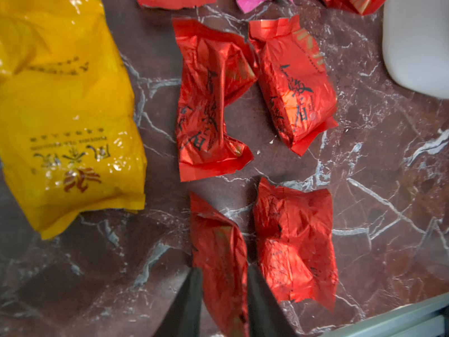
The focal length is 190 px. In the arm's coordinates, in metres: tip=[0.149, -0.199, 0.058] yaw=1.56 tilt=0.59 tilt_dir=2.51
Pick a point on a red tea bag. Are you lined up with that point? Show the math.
Red tea bag: at (292, 213)
Where the gripper would land: (221, 272)
Offset right in the picture ≈ 0.054 m
Offset up in the picture ≈ 0.022 m
Picture right, in the arm's axes = (cos(yaw), sin(yaw)) = (cos(1.56), sin(1.56)) = (0.011, 1.000)
Picture up, in the arm's axes = (-sin(yaw), cos(yaw)) = (-1.000, 0.011)
Move = offset right × picture right + offset up × picture up = 0.054 × (0.011, 1.000) + 0.022 × (-1.000, 0.011) = (-0.021, 0.054) m
Target = tip + move = (0.149, -0.199) + (-0.021, 0.054) = (0.128, -0.145) m
Distance to move = √((-0.021)² + 0.054²) = 0.058 m
Lined up (within 0.02 m)? 0.058 ≥ 0.02, so no
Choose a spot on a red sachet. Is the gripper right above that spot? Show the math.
Red sachet: at (299, 95)
Where the gripper would land: (221, 272)
Offset right in the picture ≈ 0.068 m
Offset up in the picture ≈ 0.100 m
Picture right, in the arm's axes = (cos(yaw), sin(yaw)) = (cos(1.56), sin(1.56)) = (0.011, 1.000)
Picture up, in the arm's axes = (-sin(yaw), cos(yaw)) = (-1.000, 0.011)
Move = offset right × picture right + offset up × picture up = 0.068 × (0.011, 1.000) + 0.100 × (-1.000, 0.011) = (-0.099, 0.069) m
Target = tip + move = (0.149, -0.199) + (-0.099, 0.069) = (0.050, -0.130) m
Distance to move = √((-0.099)² + 0.069²) = 0.121 m
Lined up (within 0.02 m)? 0.121 ≥ 0.02, so no
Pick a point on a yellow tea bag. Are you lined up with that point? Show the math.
Yellow tea bag: at (50, 83)
Where the gripper would land: (221, 272)
Offset right in the picture ≈ -0.077 m
Offset up in the picture ≈ 0.088 m
Picture right, in the arm's axes = (cos(yaw), sin(yaw)) = (cos(1.56), sin(1.56)) = (0.011, 1.000)
Picture up, in the arm's axes = (-sin(yaw), cos(yaw)) = (-1.000, 0.011)
Move = offset right × picture right + offset up × picture up = -0.077 × (0.011, 1.000) + 0.088 × (-1.000, 0.011) = (-0.089, -0.076) m
Target = tip + move = (0.149, -0.199) + (-0.089, -0.076) = (0.060, -0.275) m
Distance to move = √((-0.089)² + (-0.076)²) = 0.117 m
Lined up (within 0.02 m)? 0.117 ≥ 0.02, so no
